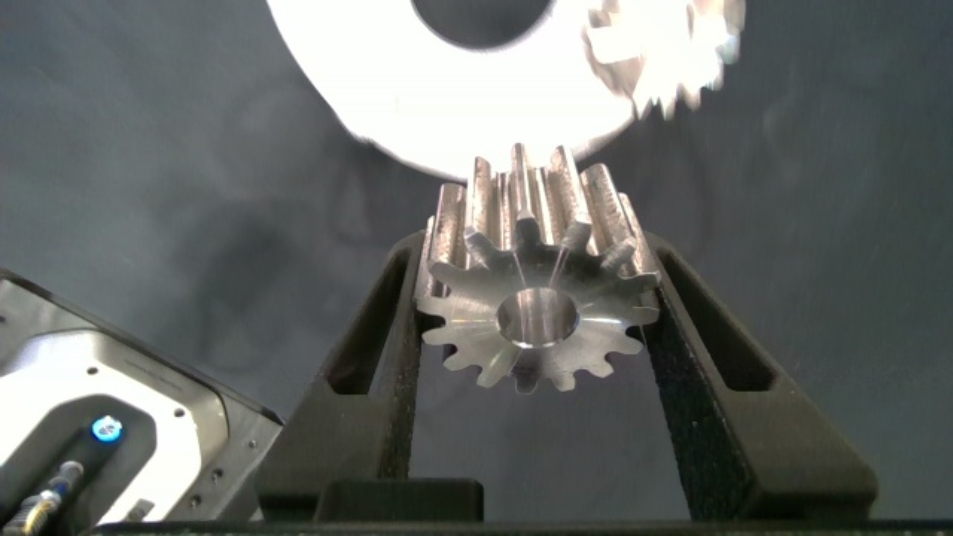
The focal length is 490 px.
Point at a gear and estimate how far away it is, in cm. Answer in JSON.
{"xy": [538, 280], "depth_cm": 9.2}
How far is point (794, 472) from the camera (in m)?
0.064
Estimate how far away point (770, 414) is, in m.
0.072
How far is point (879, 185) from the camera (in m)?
0.198
